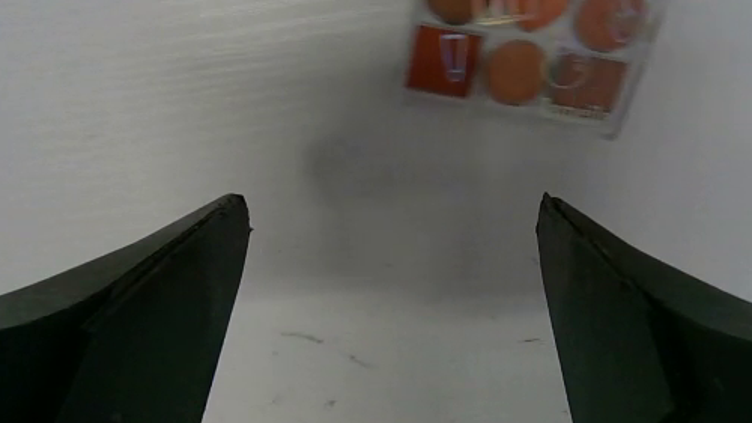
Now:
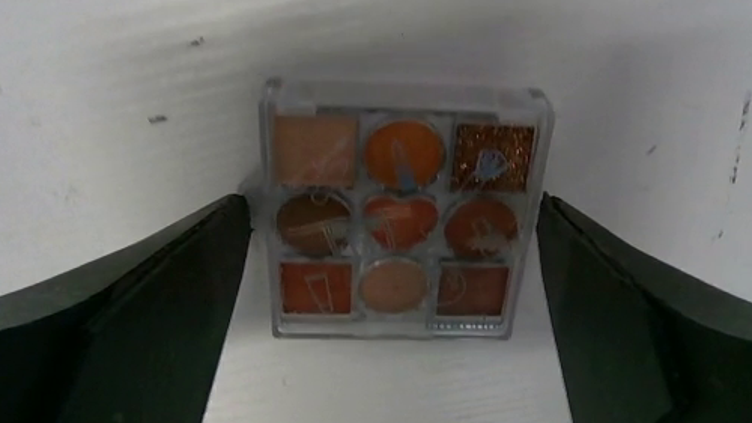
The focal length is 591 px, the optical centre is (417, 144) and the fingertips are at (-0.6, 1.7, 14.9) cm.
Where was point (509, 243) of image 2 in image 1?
[634, 36]
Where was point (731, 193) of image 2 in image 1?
out of view
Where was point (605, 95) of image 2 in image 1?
out of view
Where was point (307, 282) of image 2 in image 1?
[441, 43]
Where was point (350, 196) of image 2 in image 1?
out of view
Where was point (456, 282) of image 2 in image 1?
[575, 70]
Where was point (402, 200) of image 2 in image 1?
out of view
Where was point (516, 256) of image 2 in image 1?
[638, 53]
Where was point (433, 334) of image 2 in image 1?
[544, 117]
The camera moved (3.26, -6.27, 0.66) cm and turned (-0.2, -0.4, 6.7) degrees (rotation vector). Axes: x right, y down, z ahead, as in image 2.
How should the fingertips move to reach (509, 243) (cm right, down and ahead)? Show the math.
Match in image 1: (634, 36)
Lens distortion: small
Without the rotation = (634, 36) rotated by (0.2, 0.4, -6.7) degrees = (625, 9)
Parallax in y = 9 - 243 = -234 px
Pixels from centre = 9 - 144 = -135 px
Depth = (focal length × move down - pixels from centre × move ahead) / parallax = (591 × (-6.27) - (-135) × 0.66) / (-234) = (-3705.57 - (-89.1)) / (-234) = -3616.47 / (-234) = 15.5 cm
Right of the camera = (x - centre x) × depth / focal length = (509 - 417) × 15.5 / 591 = 2.4 cm
Down from the camera = (y - centre y) × depth / focal length = (243 - 144) × 15.5 / 591 = 2.6 cm
From the fingertips = (right, down, depth) - fingertips = (2.4, 2.6, 15.5) - (-0.6, 1.7, 14.9) = (3.0, 0.9, 0.6) cm
Is that point where the fingertips would close? maybe
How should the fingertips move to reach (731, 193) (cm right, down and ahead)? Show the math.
Match in image 1: out of view, so can't triangulate
Depth ≈ 15.8 cm
Right of the camera = (x - centre x) × depth / focal length = (731 - 417) × 15.8 / 591 = 8.4 cm
Down from the camera = (y - centre y) × depth / focal length = (193 - 144) × 15.8 / 591 = 1.3 cm
From the fingertips = (right, down, depth) - fingertips = (8.4, 1.3, 15.8) - (-0.6, 1.7, 14.9) = (9.0, -0.4, 0.9) cm
Is that point where the fingertips would close? no
